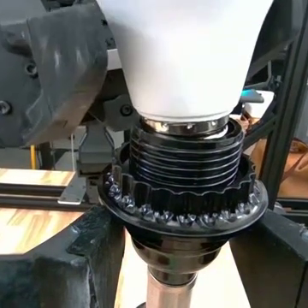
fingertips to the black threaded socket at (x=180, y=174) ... 0.037 m
